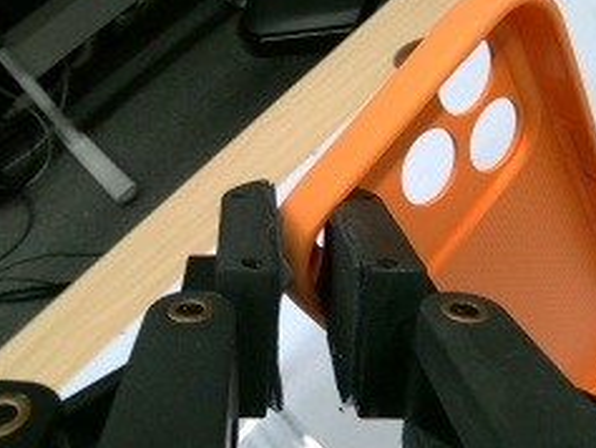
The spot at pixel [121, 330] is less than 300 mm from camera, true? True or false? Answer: false
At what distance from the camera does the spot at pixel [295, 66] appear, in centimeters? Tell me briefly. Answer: The camera is separated from the spot at pixel [295, 66] by 156.6 cm.
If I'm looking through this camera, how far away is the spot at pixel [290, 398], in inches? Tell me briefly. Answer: In camera coordinates, the spot at pixel [290, 398] has a depth of 12.6 in.
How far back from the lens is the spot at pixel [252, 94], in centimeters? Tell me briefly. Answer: The estimated depth of the spot at pixel [252, 94] from the camera is 154.6 cm.
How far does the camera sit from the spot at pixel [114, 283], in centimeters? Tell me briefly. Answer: Along the camera's viewing axis, the spot at pixel [114, 283] is 43.9 cm out.
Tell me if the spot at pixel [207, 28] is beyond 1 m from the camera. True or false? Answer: true
